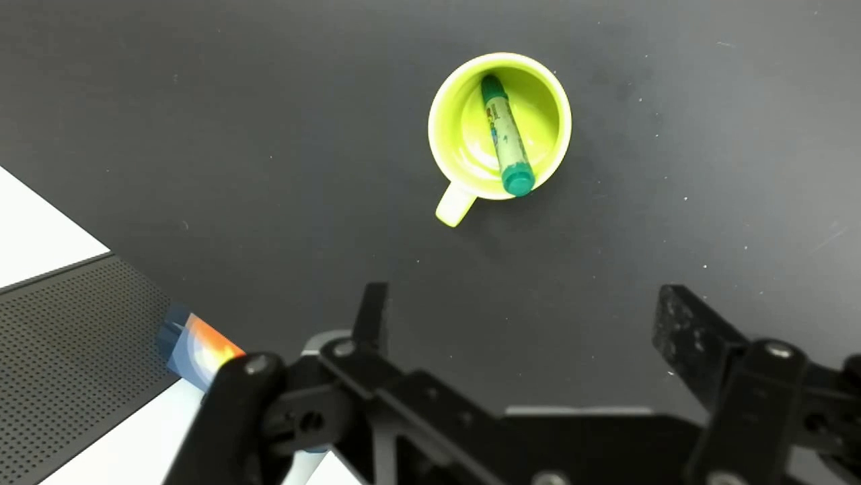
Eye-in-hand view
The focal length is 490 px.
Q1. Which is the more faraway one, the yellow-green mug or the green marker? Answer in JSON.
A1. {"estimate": "yellow-green mug"}

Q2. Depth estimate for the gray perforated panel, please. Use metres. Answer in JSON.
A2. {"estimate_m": 0.819}

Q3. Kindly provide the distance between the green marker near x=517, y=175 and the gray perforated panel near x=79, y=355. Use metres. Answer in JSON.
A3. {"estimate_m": 0.859}

